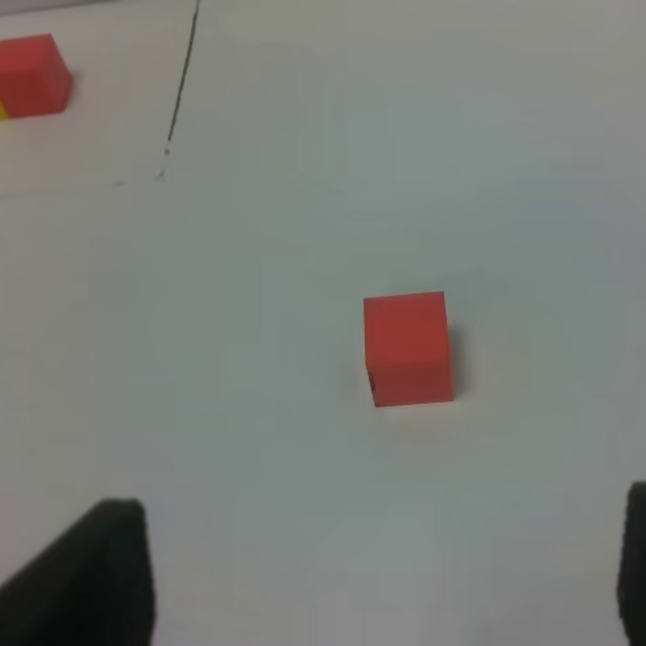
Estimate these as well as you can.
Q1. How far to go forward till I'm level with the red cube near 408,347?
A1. around 23.5 centimetres

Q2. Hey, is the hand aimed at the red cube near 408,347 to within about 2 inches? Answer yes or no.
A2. no

